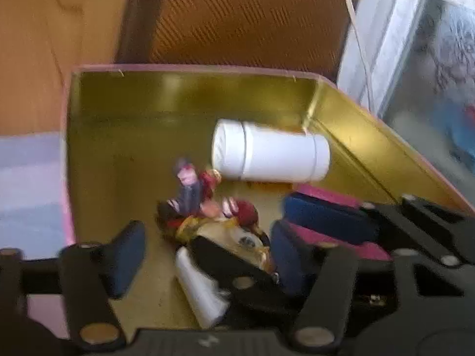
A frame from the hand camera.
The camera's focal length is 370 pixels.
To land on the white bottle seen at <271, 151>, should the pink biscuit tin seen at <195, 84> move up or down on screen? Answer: down
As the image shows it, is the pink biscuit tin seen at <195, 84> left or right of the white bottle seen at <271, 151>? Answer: left
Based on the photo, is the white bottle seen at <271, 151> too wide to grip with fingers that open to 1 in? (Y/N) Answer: Y.
